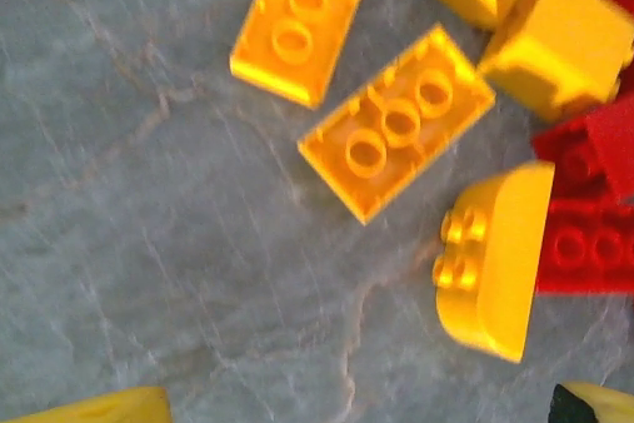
**Question:** Cutting the print down the middle and keeping only the left piece, would you still have most of the red three-stud brick seen at x=612, y=245?
**Answer:** no

**Question:** If this picture were projected onto a screen, which side would the rounded yellow-orange brick seen at x=493, y=257 be on for the audience in front: left or right?
**Answer:** right

**Question:** To make space for a caption beside the rounded yellow-orange brick seen at x=493, y=257, away from the red three-stud brick seen at x=612, y=245, should the image be padded on the right or left edge?
**Answer:** left

